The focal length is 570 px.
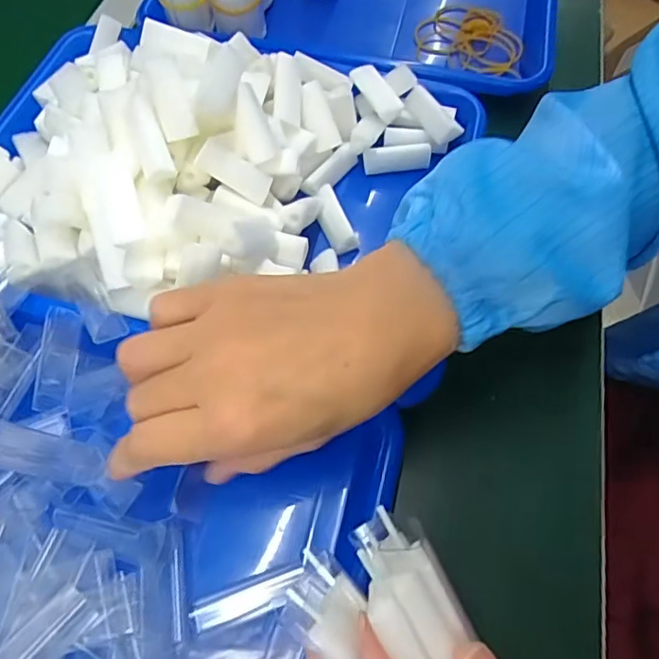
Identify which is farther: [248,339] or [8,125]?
[8,125]

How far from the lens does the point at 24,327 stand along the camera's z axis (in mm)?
318

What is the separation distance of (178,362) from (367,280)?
0.290ft

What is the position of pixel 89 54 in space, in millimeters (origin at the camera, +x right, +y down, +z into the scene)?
(-179, -205, 406)

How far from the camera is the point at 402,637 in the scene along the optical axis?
0.19 metres

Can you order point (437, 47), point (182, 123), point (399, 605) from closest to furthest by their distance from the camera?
point (399, 605) → point (182, 123) → point (437, 47)

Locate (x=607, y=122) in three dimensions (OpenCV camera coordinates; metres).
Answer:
(0.129, -0.096, 0.260)

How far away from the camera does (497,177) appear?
24.1cm

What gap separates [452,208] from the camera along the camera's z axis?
0.771ft

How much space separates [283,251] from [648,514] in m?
0.26

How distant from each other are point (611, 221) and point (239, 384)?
172 millimetres

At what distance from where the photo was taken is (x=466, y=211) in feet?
0.76

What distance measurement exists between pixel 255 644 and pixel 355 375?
5.29 inches

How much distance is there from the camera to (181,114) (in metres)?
0.31

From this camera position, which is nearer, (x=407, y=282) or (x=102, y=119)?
(x=407, y=282)

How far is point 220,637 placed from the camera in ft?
0.88

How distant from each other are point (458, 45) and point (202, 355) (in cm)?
35.9

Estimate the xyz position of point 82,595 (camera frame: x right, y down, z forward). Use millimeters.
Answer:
(-109, 116, 262)

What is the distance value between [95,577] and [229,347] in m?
0.12

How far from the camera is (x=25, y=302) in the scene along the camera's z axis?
31.6cm

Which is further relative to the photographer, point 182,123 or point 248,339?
point 182,123

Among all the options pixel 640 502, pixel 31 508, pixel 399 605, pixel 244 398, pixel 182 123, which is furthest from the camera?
pixel 640 502

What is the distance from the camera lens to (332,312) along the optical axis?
0.802 feet
